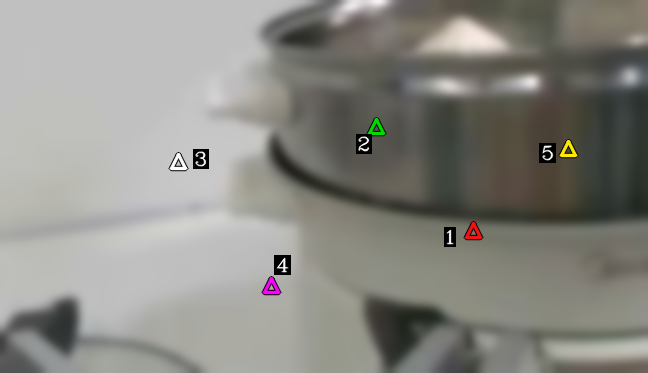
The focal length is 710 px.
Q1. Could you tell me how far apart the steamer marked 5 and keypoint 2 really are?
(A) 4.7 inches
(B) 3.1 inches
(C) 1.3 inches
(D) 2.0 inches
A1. B

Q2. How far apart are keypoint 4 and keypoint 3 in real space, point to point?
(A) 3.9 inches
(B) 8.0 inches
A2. B

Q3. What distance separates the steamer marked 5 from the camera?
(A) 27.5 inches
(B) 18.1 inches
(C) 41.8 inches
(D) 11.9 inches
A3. D

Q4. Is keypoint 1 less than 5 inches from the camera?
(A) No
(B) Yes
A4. A

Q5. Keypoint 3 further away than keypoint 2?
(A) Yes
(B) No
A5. A

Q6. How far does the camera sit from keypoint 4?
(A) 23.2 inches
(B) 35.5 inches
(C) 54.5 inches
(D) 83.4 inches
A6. A

